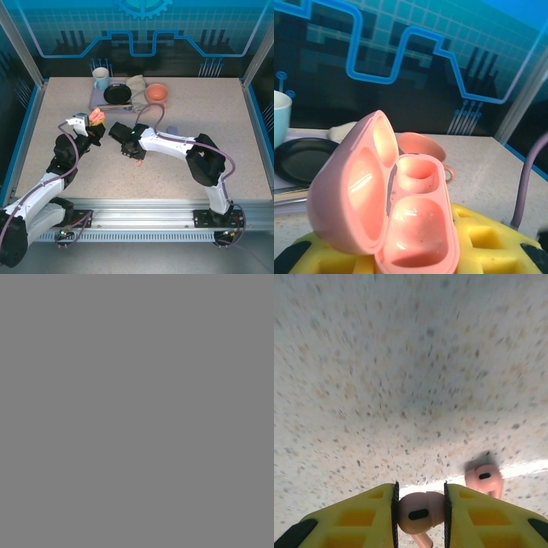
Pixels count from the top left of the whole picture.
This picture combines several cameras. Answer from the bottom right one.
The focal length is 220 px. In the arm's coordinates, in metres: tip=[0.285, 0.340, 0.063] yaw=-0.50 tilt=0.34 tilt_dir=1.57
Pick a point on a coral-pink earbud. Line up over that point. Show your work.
Coral-pink earbud: at (418, 512)
Going straight down, the gripper lands at: (421, 496)
Error right in the image: about 0.001 m
Error up in the image: about 0.000 m
Image right, in the arm's axes = (cos(yaw), sin(yaw)) = (cos(-0.50), sin(-0.50)) = (0.878, -0.479)
Image up, in the arm's axes = (-sin(yaw), cos(yaw)) = (0.479, 0.878)
Move = error right * image right + error up * image up = 0.001 * (0.878, -0.479) + 0.000 * (0.479, 0.878) = (0.001, 0.000) m
New position = tip + move = (0.285, 0.340) + (0.001, 0.000) = (0.286, 0.340) m
Distance to move = sqrt(0.001^2 + 0.000^2) = 0.001 m
Lined up before moving (within 0.02 m)? 0.001 < 0.02, so yes
